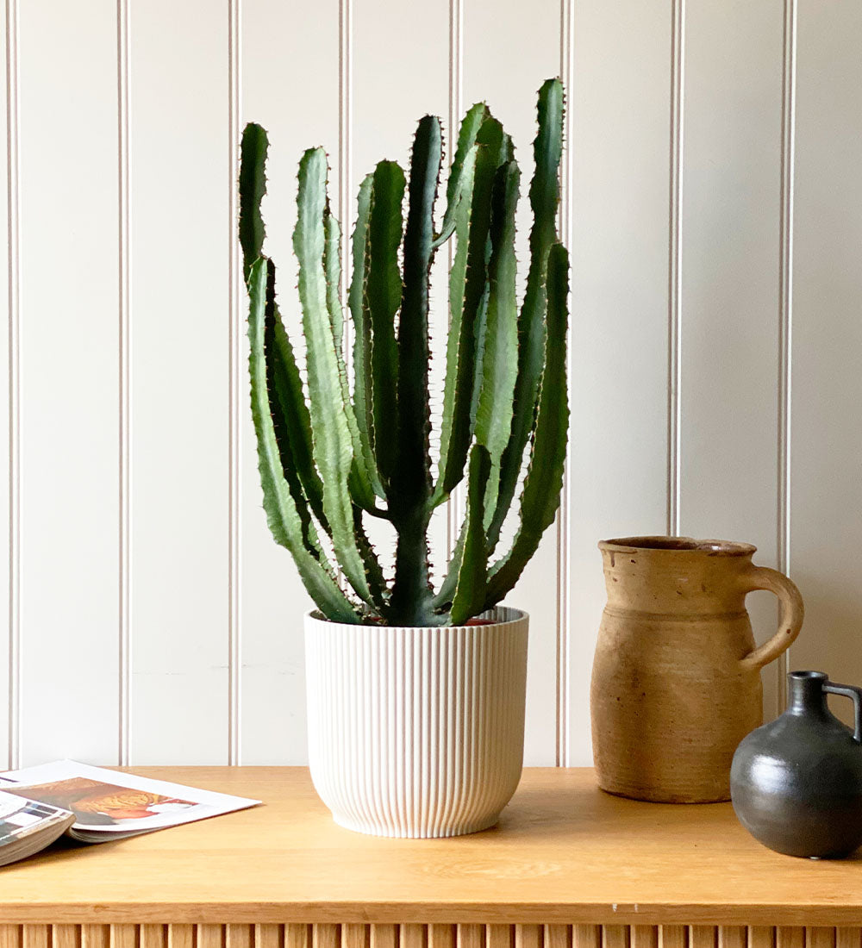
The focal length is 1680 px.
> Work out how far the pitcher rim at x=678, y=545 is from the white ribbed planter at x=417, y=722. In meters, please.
0.39 m.
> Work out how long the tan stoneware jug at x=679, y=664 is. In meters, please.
0.26 m.
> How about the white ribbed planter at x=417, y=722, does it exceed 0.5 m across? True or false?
False.
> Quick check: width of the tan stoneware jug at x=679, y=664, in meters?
0.17 m.
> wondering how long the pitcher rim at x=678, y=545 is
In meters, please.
0.16 m.
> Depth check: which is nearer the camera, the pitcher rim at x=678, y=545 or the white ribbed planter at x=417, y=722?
The white ribbed planter.
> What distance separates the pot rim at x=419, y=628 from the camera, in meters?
1.52 m.
